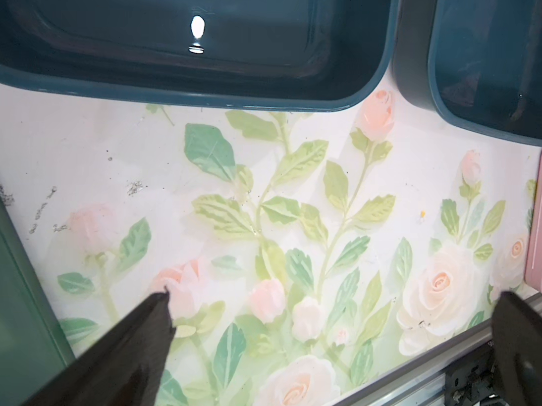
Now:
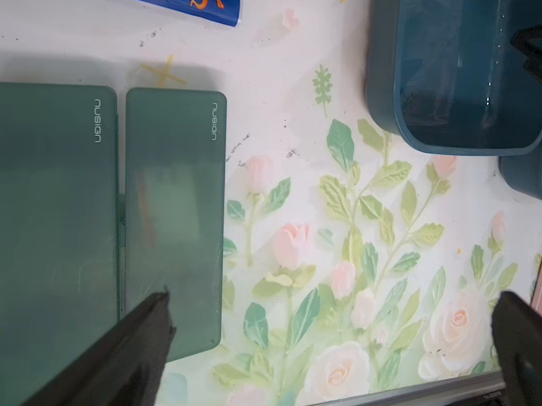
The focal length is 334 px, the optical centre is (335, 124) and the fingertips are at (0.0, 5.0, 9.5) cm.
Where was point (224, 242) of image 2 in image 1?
[71, 326]
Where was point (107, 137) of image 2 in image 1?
out of view
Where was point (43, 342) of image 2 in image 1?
out of view
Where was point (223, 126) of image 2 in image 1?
out of view
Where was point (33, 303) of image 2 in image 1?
out of view
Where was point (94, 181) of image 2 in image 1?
out of view
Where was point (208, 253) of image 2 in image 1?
[44, 351]
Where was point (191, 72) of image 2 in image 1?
out of view
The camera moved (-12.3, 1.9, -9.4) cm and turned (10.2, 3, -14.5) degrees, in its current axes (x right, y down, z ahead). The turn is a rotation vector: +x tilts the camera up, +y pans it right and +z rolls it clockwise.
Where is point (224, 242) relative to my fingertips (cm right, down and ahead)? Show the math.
Same point in image 1: (71, 326)
Lens distortion: small
With the camera's turn undone = (71, 326) rotated by (-10.2, -3, 14.5) degrees = (-52, 338)
Disparity in x = -52 − 224 = -276 px
Pixels from centre = -52 − 335 = -387 px
Depth = (focal length × move right − pixels from centre × move ahead) / disparity = (334 × (-12.3) − (-387) × (-9.4)) / (-276) = (-4108.2 − 3637.8) / (-276) = -7746 / (-276) = 28.1 cm
Right of the camera ≈ -9.3 cm
Down from the camera ≈ 9.3 cm
Offset = (right, down, depth) − fingertips = (-9.3, 9.3, 28.1) − (0.0, 5.0, 9.5) = (-9.3, 4.3, 18.6) cm
Between the fingers? no
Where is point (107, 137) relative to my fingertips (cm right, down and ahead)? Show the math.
Same point in image 1: out of view, so can't triangulate
Depth by eye ≈ 22.1 cm
Right of the camera = (x − centre x) × depth / focal length = (107 − 335) × 22.1 / 334 = -15.1 cm
Down from the camera = (y − centre y) × depth / focal length = (137 − 124) × 22.1 / 334 = 0.9 cm
Offset = (right, down, depth) − fingertips = (-15.1, 0.9, 22.1) − (0.0, 5.0, 9.5) = (-15.1, -4.1, 12.6) cm
Between the fingers? no
